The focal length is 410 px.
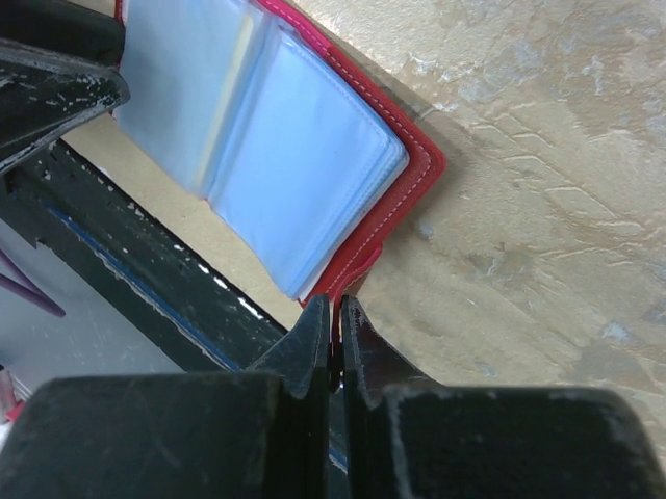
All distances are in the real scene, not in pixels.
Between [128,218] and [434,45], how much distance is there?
21.1cm

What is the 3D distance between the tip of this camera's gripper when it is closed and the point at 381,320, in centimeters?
5.1

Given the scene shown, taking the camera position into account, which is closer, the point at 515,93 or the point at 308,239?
the point at 515,93

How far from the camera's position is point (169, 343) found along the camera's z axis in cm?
29.8

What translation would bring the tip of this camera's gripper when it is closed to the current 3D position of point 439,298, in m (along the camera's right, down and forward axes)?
(0.043, 0.000, 0.023)

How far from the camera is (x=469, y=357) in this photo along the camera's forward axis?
0.18 m

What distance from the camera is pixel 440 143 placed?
0.462 feet

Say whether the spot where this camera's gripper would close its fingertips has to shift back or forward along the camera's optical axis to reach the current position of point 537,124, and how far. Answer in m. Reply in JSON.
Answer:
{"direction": "back", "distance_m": 0.026}

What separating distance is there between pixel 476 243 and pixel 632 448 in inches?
4.98

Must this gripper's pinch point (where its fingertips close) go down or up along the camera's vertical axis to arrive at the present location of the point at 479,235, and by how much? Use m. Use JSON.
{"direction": "up", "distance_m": 0.025}

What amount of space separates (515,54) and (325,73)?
0.06 meters

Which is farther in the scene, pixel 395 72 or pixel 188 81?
pixel 188 81

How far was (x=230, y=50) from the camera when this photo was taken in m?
0.15

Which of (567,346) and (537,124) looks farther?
(567,346)

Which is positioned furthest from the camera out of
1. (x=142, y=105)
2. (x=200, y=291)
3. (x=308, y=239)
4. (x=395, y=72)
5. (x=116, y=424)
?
(x=200, y=291)

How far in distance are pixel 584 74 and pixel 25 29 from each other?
0.677 feet

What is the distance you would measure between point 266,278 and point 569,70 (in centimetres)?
16.3

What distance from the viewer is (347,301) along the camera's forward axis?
0.14m

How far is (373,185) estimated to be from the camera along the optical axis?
0.14 m

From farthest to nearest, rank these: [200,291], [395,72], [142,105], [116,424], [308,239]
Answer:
[200,291]
[142,105]
[308,239]
[395,72]
[116,424]

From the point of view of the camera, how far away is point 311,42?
0.464 feet

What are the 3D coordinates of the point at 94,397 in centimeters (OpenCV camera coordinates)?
(-2.0, 1.2, 3.3)

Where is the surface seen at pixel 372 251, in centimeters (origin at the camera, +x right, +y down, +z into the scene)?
(1.2, -0.2, 15.9)

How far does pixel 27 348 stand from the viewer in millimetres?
490

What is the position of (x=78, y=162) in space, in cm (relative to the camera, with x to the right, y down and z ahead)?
(-16.4, -5.8, 25.3)

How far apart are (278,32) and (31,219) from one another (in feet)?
0.93

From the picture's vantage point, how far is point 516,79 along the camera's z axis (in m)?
0.12
